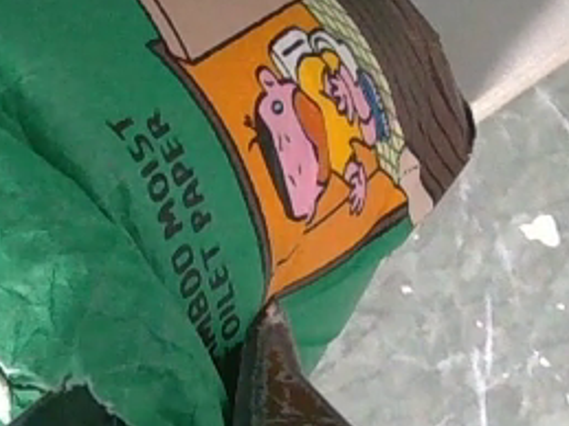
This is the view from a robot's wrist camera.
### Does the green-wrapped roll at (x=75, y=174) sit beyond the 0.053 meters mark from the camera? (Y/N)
Y

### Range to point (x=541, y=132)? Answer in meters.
0.304 meters

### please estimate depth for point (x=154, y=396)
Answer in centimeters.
10.0 centimeters

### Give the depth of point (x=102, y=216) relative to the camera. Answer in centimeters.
10.5 centimeters

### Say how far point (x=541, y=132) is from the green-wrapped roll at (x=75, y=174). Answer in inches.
9.0 inches

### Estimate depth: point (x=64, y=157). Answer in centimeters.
10.8 centimeters

